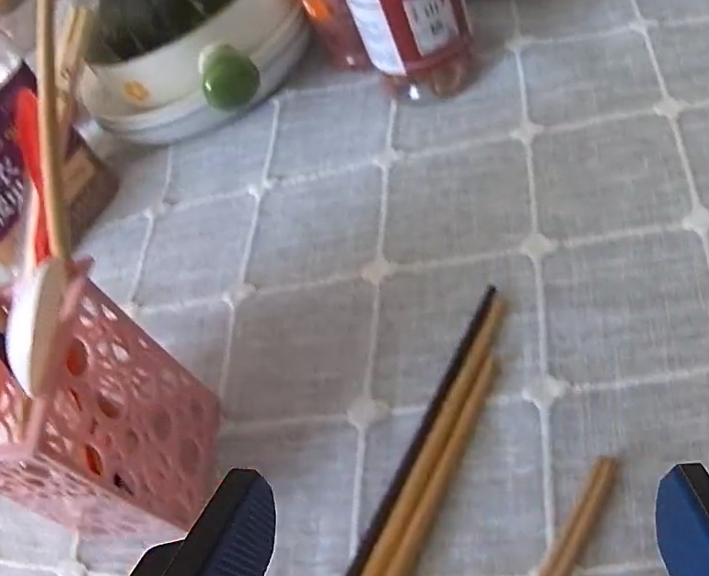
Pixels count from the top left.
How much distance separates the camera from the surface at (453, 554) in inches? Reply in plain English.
The distance from the camera to the surface at (453, 554) is 8.9 inches.

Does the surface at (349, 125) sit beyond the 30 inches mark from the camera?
No.

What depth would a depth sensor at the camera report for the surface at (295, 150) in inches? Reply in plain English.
Relative to the camera, the surface at (295, 150) sits at a depth of 15.0 inches.

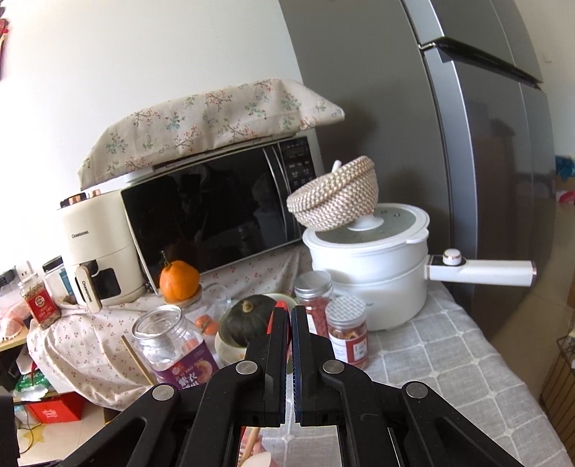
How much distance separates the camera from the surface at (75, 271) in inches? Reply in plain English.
The distance from the camera to the surface at (75, 271) is 18.4 inches.

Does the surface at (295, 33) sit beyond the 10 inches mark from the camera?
Yes.

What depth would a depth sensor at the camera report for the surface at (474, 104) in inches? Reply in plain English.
Relative to the camera, the surface at (474, 104) sits at a depth of 14.8 inches.

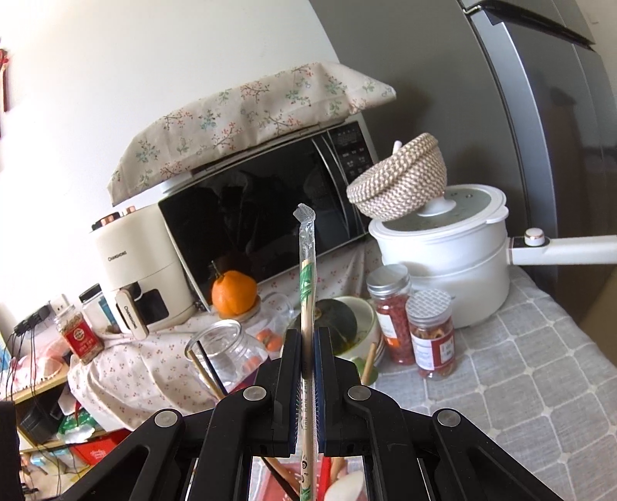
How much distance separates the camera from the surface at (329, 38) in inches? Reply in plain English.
The distance from the camera to the surface at (329, 38) is 30.6 inches.

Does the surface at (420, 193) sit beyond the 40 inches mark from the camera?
No.

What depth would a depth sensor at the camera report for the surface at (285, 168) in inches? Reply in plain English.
Relative to the camera, the surface at (285, 168) sits at a depth of 21.4 inches.

